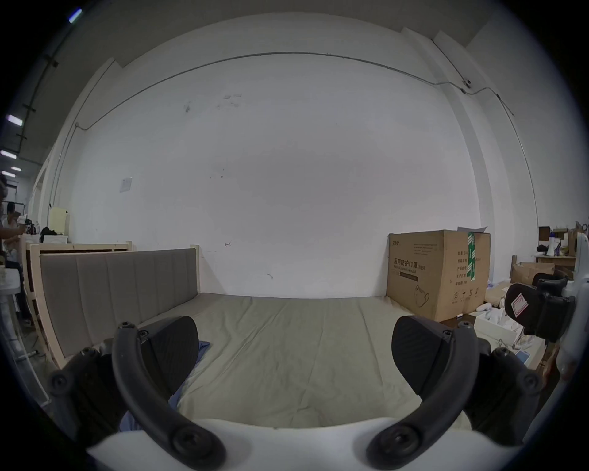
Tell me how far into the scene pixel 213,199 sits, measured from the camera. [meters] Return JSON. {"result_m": 1.283}
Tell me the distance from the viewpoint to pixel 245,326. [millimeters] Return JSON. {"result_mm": 756}
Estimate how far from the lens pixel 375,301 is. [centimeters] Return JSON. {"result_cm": 111.9}
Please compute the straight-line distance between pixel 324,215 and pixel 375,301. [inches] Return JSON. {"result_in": 29.0}
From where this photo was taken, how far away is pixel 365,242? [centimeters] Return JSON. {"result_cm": 127.9}
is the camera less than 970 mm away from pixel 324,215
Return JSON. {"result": false}
